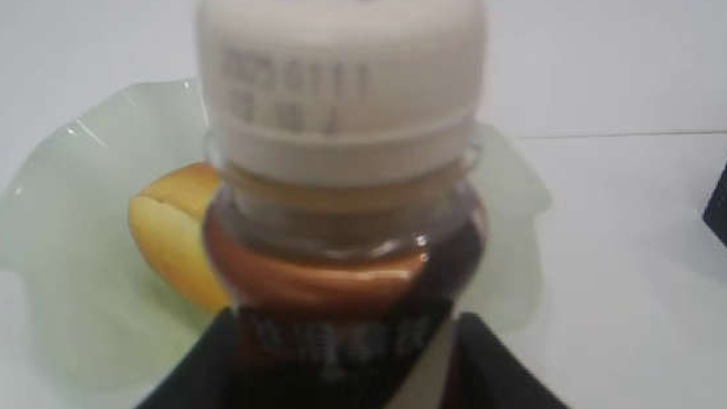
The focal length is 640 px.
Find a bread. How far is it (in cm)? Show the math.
Position in the image: (168, 210)
Edges: (172, 173), (181, 293)
Span in the image = √((181 - 172)² + (293 - 173)²) = 120 px
True span ≈ 4.9 cm
Distance from the camera = focal length · true span / span in the image = 640 · 4.9 / 120 = 26.1 cm
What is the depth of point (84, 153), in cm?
29.1
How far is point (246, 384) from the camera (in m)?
0.096
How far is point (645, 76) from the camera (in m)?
0.493
